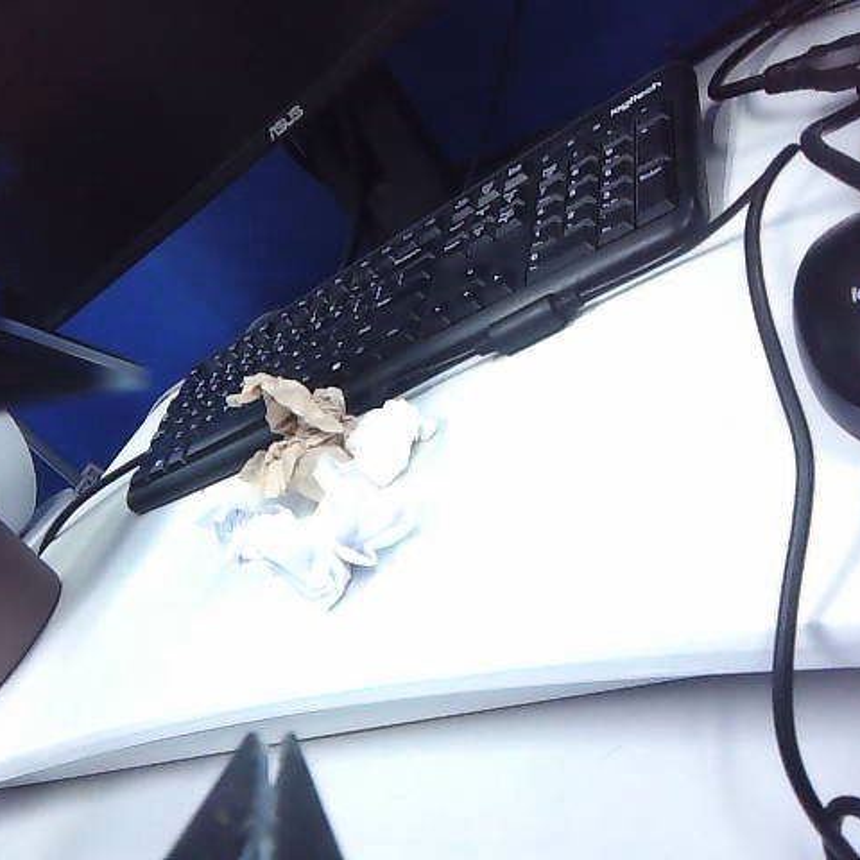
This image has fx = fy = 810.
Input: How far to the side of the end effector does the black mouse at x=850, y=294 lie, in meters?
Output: 0.13 m to the right
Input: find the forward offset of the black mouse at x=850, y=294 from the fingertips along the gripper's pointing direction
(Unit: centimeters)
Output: 13 cm
